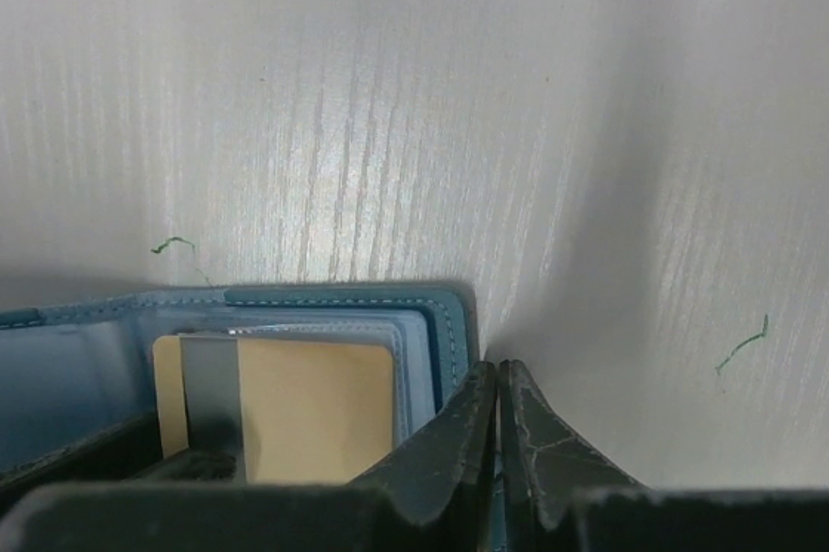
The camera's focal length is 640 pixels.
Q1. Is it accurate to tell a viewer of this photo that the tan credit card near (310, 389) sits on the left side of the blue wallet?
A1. No.

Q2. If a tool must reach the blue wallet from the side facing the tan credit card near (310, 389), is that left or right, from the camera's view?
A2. Right.

